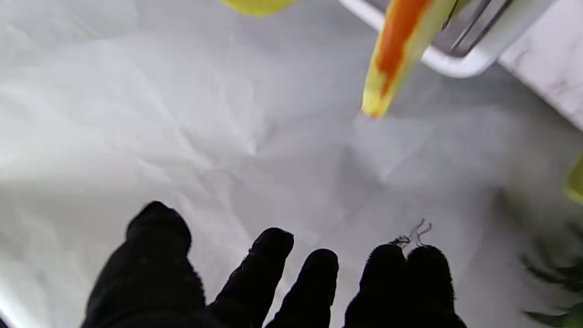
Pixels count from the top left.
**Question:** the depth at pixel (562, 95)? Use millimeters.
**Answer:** 401 millimeters, roughly.

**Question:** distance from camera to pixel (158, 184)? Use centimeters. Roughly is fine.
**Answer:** It's 76 centimeters away.

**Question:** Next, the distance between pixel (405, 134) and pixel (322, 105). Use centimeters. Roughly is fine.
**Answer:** 20 centimeters or so.

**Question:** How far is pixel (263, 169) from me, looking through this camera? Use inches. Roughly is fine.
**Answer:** I'd estimate 30 inches.

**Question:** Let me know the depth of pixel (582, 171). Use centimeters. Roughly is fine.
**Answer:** Its depth is about 68 centimeters.

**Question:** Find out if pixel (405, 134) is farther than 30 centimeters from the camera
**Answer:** Yes.

